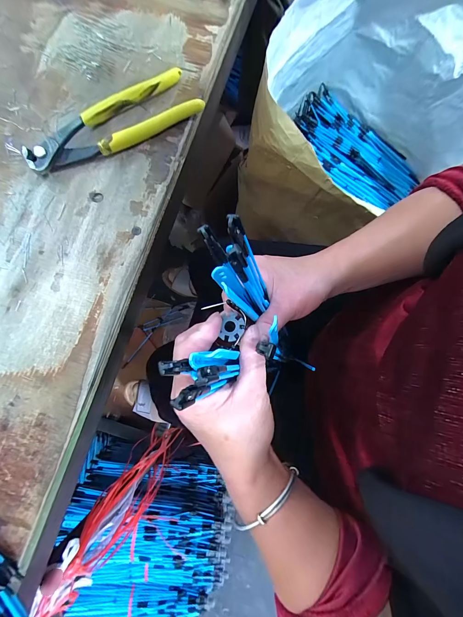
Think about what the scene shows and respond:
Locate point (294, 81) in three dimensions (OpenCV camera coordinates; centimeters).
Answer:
(11.2, -40.8, 50.5)

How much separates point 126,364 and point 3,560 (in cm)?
83.9

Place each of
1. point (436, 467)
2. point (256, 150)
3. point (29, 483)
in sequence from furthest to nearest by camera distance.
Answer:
1. point (256, 150)
2. point (29, 483)
3. point (436, 467)

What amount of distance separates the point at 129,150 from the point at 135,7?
0.598 ft

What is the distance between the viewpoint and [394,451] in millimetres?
189

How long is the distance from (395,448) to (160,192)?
27.5cm

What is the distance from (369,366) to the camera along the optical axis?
25.7 centimetres

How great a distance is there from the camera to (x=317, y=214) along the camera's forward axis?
0.486m

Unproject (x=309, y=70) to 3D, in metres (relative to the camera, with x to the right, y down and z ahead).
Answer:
(0.142, -0.432, 0.510)

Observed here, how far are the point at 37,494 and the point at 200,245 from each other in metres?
0.846

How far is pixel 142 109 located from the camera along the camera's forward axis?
278 millimetres

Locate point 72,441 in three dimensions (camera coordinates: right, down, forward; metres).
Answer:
(-0.124, 0.104, 0.220)

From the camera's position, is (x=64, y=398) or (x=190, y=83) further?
(x=190, y=83)

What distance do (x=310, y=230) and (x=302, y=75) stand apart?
27.5cm

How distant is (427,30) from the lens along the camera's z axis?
1.420 feet

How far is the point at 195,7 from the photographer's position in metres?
0.304

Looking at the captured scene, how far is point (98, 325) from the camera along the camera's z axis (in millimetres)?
232

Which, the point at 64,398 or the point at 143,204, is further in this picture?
the point at 143,204

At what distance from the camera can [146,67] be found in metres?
0.292

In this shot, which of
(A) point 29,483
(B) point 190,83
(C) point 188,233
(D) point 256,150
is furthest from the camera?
(C) point 188,233

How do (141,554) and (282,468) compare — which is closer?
(282,468)

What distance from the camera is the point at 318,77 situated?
0.555 m

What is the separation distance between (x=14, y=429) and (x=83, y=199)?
199 millimetres
